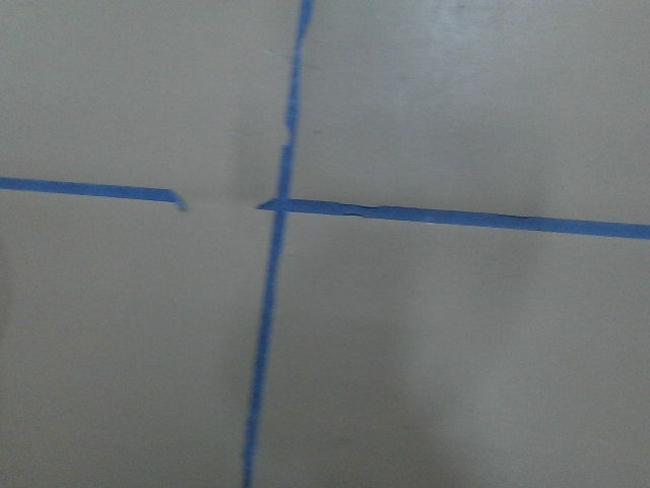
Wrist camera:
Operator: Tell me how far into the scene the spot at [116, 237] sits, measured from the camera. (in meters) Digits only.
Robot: 0.371
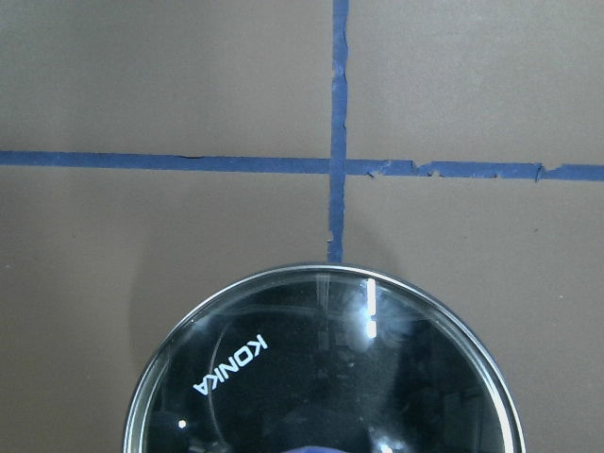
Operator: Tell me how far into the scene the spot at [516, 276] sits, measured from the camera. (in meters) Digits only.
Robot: 0.276
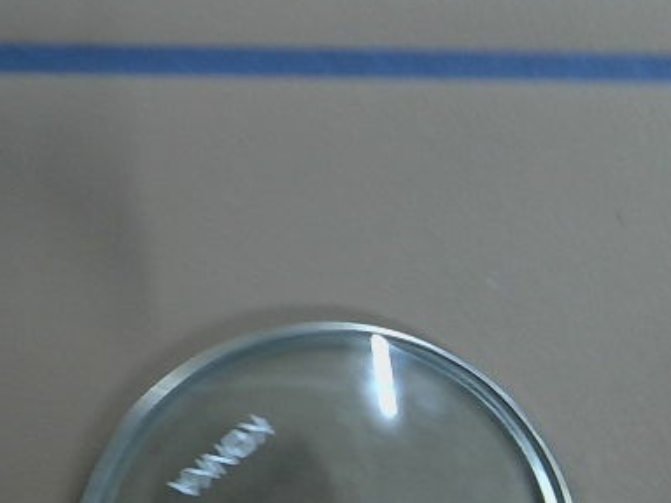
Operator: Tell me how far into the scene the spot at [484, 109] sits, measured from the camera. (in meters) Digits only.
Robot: 0.288
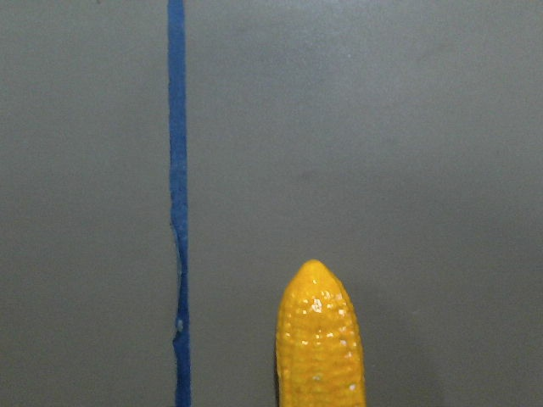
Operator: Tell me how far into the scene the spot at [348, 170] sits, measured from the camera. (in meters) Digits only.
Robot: 0.210
